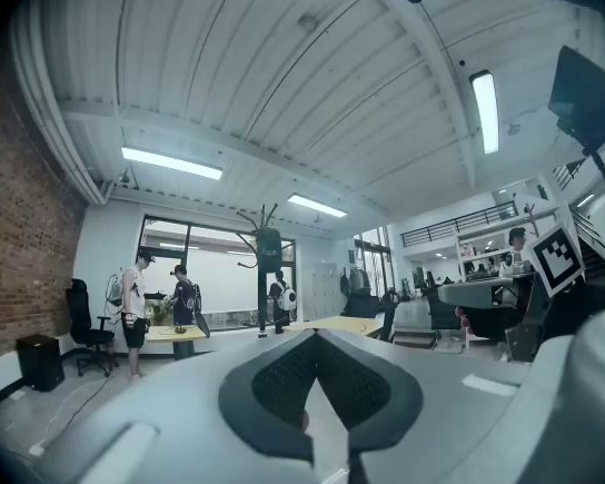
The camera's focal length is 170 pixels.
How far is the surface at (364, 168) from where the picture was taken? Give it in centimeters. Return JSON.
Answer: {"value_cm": 231.2}
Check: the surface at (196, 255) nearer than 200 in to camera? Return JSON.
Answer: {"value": true}
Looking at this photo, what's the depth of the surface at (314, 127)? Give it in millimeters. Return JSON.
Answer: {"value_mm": 1681}
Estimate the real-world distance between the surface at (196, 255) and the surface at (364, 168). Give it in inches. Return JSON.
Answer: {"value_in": 138.0}
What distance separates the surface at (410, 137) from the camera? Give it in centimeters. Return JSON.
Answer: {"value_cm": 165.3}
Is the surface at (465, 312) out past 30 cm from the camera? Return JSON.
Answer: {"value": false}
